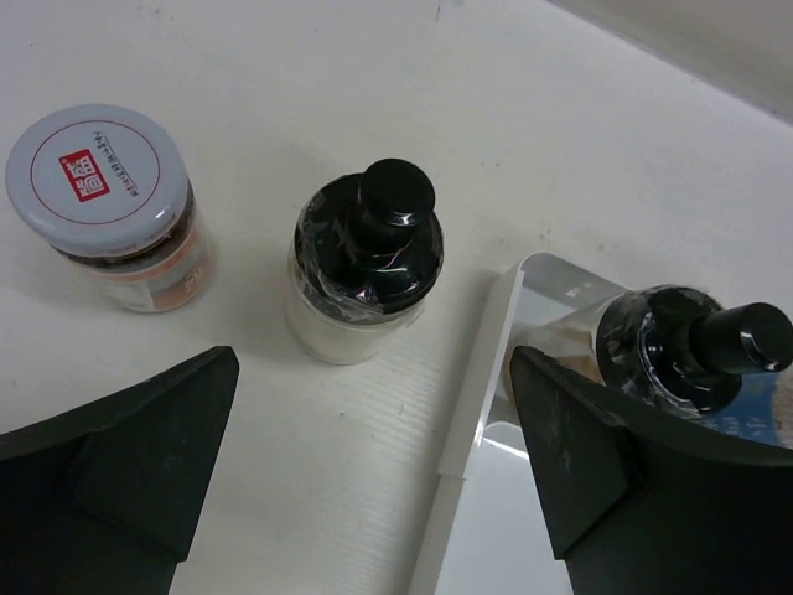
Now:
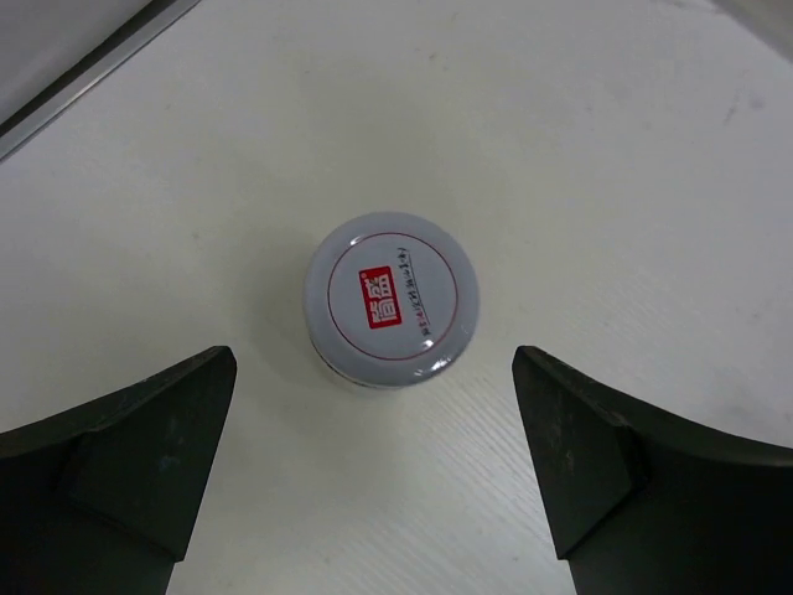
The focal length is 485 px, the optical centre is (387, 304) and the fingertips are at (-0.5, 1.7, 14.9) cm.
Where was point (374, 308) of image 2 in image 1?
[80, 185]
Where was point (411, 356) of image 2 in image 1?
[125, 215]
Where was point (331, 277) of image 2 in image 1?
[32, 167]
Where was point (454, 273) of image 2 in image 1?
[152, 143]
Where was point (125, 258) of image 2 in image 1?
out of view
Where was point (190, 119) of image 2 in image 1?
out of view
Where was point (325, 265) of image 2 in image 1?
[23, 159]
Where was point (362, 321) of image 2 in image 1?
[71, 198]
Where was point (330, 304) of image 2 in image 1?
[35, 189]
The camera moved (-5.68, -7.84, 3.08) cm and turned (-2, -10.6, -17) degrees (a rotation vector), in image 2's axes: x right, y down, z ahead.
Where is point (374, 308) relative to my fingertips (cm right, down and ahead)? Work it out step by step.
Match in image 1: (80, 185)
Lens distortion: small
Without the rotation = (80, 185) rotated by (2, 10.6, 17) degrees = (235, 112)
Parallax in y = 112 - 308 = -196 px
Pixels from centre = 112 - 304 = -192 px
Depth = (focal length * move down - pixels from centre * move ahead) / parallax = (485 * (-7.84) - (-192) * 3.08) / (-196) = (-3802.4 - (-591.36)) / (-196) = -3211.04 / (-196) = 16.4 cm
Right of the camera = (x - centre x) * depth / focal length = (374 - 387) * 16.4 / 485 = -0.4 cm
Down from the camera = (y - centre y) * depth / focal length = (308 - 304) * 16.4 / 485 = 0.1 cm
Offset = (right, down, depth) - fingertips = (-0.4, 0.1, 16.4) - (-0.5, 1.7, 14.9) = (0.1, -1.6, 1.5) cm
Would the fingertips close on that exact spot? no
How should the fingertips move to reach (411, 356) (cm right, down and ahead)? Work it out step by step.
Match in image 1: (125, 215)
Lens distortion: small
Without the rotation = (125, 215) rotated by (2, 10.6, 17) degrees = (265, 149)
Parallax in y = 149 - 356 = -207 px
Pixels from centre = 149 - 304 = -155 px
Depth = (focal length * move down - pixels from centre * move ahead) / parallax = (485 * (-7.84) - (-155) * 3.08) / (-207) = (-3802.4 - (-477.4)) / (-207) = -3325 / (-207) = 16.1 cm
Right of the camera = (x - centre x) * depth / focal length = (411 - 387) * 16.1 / 485 = 0.8 cm
Down from the camera = (y - centre y) * depth / focal length = (356 - 304) * 16.1 / 485 = 1.7 cm
Offset = (right, down, depth) - fingertips = (0.8, 1.7, 16.1) - (-0.5, 1.7, 14.9) = (1.3, 0.0, 1.2) cm
Would the fingertips close on that exact spot? maybe
